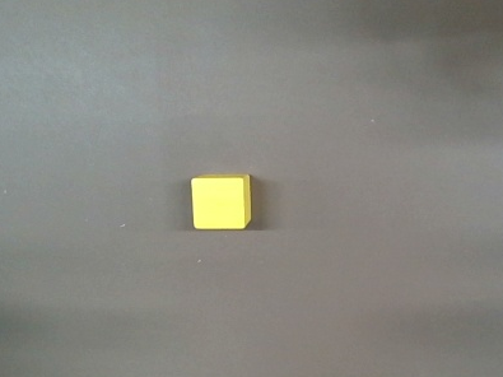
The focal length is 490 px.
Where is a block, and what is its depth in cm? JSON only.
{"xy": [220, 200], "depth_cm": 47.2}
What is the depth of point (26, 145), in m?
0.52
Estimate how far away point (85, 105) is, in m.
0.50
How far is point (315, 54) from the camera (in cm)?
48.6
